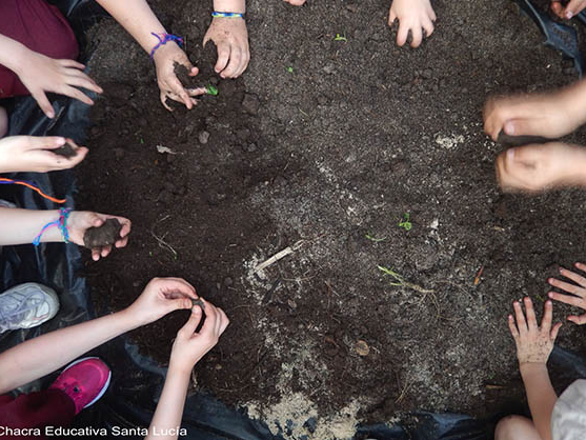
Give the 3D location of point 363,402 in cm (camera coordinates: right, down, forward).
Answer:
(22, 56, 137)

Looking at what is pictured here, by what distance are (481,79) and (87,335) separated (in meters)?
1.40

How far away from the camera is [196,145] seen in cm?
138

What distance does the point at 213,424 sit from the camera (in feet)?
4.67

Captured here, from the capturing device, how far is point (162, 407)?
1290 mm

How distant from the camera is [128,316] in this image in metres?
1.32

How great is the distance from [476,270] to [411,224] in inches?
9.3

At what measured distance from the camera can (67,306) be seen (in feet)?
4.82

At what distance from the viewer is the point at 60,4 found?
1448 mm

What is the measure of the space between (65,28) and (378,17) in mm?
979

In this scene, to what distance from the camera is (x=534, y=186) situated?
46.2 inches

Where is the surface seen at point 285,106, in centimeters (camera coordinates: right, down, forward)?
(-2, -35, 135)

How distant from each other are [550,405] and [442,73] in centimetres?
101

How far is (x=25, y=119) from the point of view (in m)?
1.46

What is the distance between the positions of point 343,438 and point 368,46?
3.98 ft

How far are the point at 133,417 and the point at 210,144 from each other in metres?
0.90

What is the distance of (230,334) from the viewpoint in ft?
4.54

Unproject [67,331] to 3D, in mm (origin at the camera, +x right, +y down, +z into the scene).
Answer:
(-675, 333, 1358)
